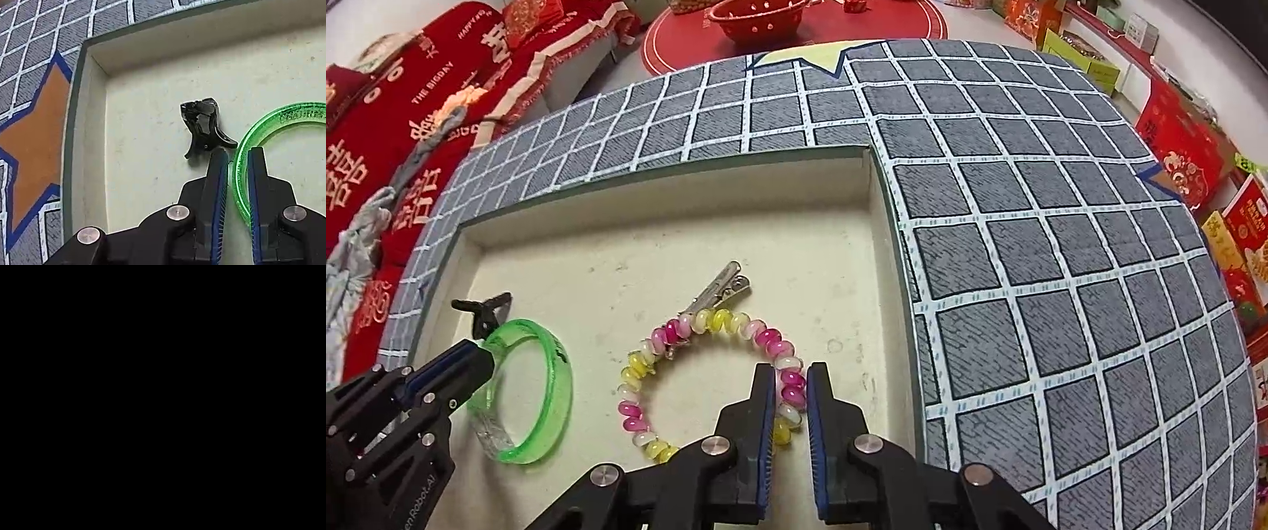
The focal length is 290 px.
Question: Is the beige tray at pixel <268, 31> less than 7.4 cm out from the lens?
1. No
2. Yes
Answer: 1.

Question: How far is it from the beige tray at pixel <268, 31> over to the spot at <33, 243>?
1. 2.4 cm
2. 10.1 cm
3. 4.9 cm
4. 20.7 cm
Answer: 4.

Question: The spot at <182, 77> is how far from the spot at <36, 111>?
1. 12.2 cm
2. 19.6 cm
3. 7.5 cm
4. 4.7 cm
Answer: 1.

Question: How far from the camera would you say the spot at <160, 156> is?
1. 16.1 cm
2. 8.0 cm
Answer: 1.

